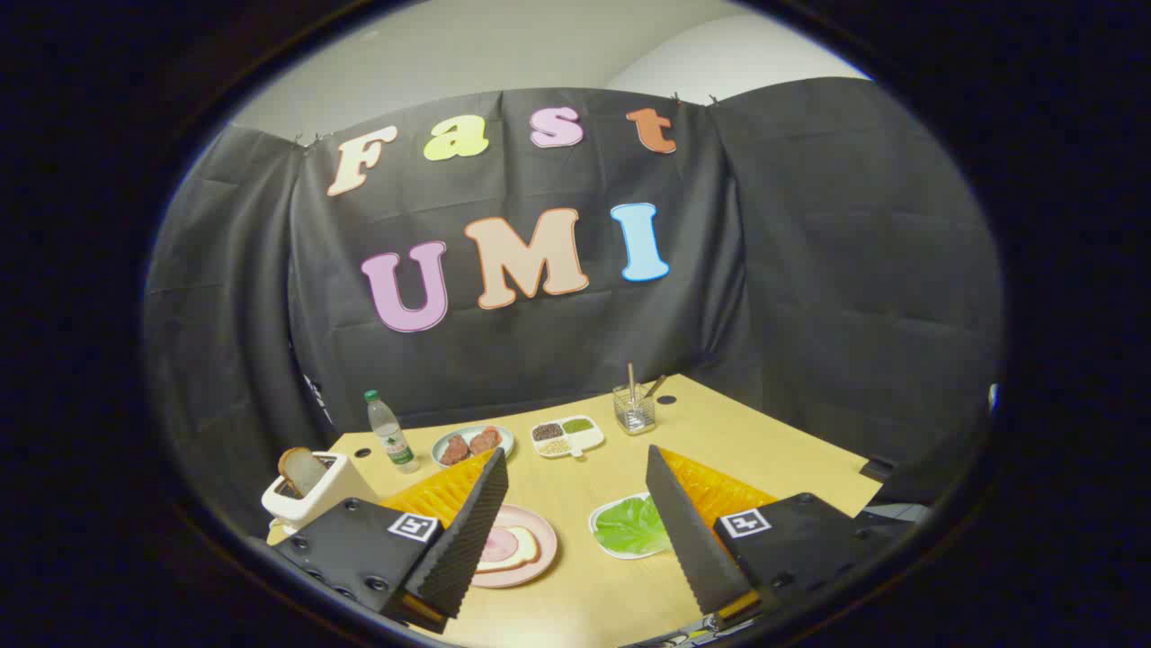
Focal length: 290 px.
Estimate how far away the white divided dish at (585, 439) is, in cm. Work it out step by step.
Physical span ≈ 16.0 cm
Edge pixels: (532, 443), (600, 430)
Span in pixels = √((600 − 532)² + (443 − 430)²) = 69 px
Depth = focal length × physical span ÷ span in pixels = 290 × 16.0 ÷ 69 = 67.2 cm
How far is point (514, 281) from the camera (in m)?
0.879
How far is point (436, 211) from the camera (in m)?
0.774
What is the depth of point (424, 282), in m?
0.814
